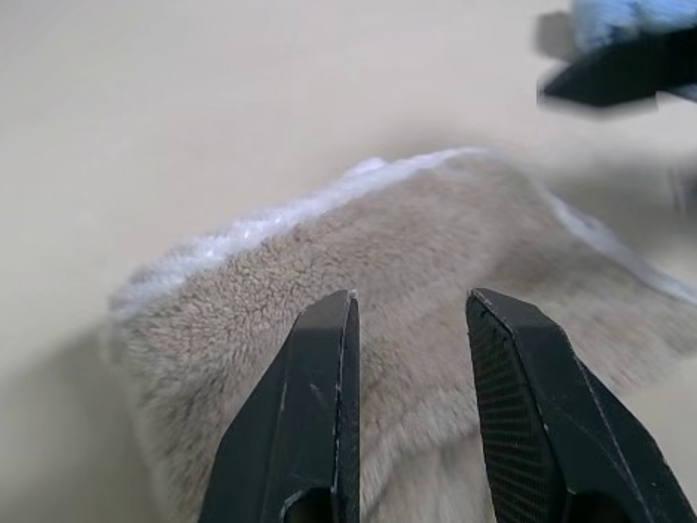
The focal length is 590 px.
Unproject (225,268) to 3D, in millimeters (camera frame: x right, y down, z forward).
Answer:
(-28, 2, 136)

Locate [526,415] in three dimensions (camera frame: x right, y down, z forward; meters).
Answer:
(0.021, 0.018, 0.068)

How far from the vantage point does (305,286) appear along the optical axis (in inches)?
5.52

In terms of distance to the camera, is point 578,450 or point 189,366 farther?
point 189,366

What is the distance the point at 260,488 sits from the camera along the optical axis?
59mm

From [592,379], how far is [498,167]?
145 mm

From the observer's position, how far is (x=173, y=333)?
12.3 centimetres

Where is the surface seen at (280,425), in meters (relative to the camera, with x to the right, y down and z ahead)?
(-0.008, 0.018, 0.065)

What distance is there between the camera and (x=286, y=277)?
5.50 inches

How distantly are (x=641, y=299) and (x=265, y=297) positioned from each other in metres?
0.135

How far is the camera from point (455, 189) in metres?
0.193

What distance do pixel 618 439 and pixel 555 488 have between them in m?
0.010

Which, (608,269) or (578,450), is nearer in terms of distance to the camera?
(578,450)

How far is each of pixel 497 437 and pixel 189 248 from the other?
87mm

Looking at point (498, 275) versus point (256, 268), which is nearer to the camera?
point (256, 268)

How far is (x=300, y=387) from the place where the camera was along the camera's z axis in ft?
0.229

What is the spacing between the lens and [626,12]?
408mm

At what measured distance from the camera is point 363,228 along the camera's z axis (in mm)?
164

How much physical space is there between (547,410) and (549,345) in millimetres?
12

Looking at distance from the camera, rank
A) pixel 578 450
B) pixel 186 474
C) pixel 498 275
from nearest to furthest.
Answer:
pixel 578 450
pixel 186 474
pixel 498 275

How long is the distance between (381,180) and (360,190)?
1.0 centimetres

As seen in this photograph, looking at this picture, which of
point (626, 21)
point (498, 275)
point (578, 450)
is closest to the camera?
point (578, 450)

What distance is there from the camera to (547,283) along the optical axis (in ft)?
0.615
